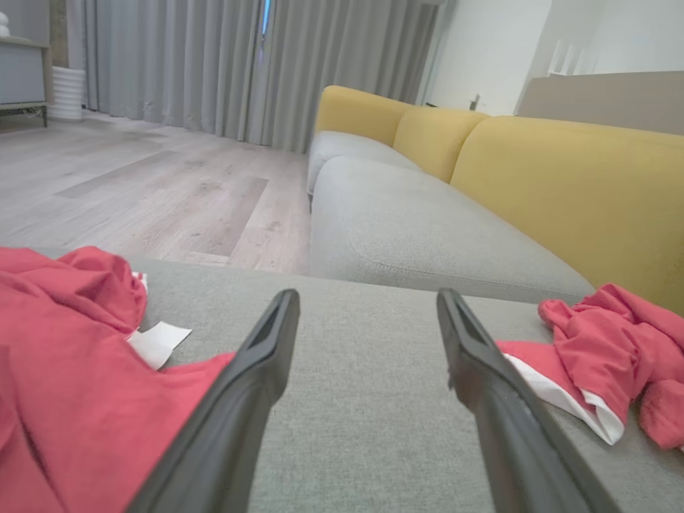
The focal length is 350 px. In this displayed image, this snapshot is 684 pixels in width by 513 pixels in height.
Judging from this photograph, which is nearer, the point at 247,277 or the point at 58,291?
the point at 58,291

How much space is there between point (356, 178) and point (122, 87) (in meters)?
3.08

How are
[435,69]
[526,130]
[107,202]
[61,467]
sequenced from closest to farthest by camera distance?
[61,467]
[526,130]
[107,202]
[435,69]

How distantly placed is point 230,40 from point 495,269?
3337mm

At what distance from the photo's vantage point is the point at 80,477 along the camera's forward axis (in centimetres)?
13.5

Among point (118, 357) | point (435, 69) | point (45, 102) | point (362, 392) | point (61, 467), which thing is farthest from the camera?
point (435, 69)

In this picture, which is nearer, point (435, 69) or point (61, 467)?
point (61, 467)

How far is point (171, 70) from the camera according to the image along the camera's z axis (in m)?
3.13

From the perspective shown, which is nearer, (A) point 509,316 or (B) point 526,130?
(A) point 509,316

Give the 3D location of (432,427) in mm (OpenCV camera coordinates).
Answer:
(59, 111, 216)

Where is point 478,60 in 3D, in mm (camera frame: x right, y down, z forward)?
(864, -1241, 2183)

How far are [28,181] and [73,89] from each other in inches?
57.63

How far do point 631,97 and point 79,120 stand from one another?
3.29 m

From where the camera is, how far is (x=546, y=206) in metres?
0.95

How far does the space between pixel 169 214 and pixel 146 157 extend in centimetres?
94.9

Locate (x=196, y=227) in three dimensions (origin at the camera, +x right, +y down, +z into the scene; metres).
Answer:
(-0.550, -0.108, 1.363)

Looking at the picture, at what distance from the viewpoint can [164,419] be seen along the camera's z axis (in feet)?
0.56

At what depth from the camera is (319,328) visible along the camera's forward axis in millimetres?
295

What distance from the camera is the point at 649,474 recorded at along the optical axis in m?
0.21

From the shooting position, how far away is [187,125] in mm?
3319

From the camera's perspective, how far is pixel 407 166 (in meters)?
1.74

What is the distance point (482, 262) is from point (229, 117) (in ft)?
10.67

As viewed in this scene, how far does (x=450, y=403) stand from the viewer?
237mm
